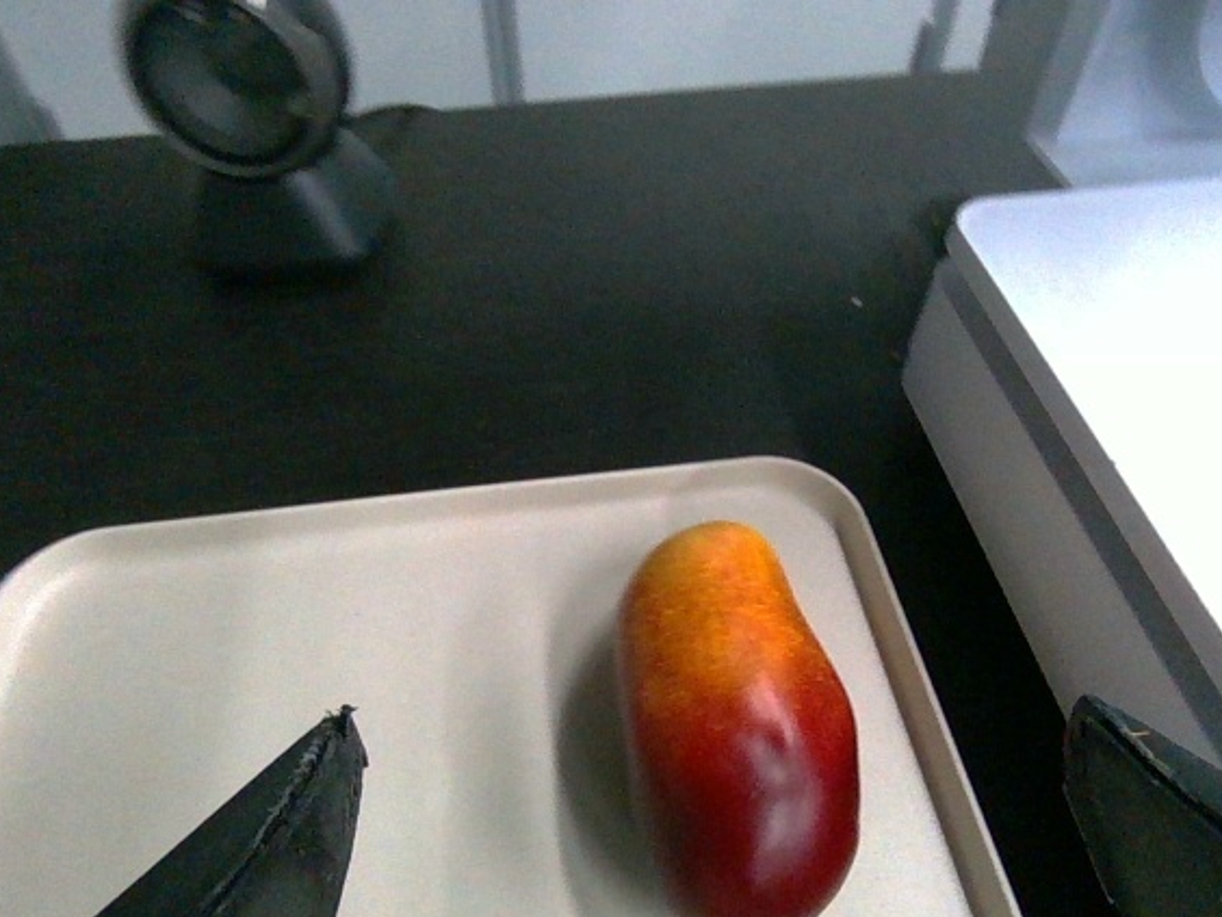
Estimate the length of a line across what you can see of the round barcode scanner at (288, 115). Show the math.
Real size ≈ 7.4 cm
Opposite edges: (182, 153), (347, 95)
Size in pixels = √((347 - 182)² + (153 - 95)²) = 175 px
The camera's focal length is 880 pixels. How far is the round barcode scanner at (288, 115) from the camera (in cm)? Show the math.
Distance = focal length · real size / size in pixels = 880 · 7.4 / 175 = 37.2 cm
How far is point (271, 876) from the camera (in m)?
0.079
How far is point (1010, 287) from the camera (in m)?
0.264
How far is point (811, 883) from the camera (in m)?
0.202
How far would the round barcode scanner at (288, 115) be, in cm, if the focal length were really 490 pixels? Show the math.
Distance = focal length · real size / size in pixels = 490 · 7.4 / 175 = 20.7 cm
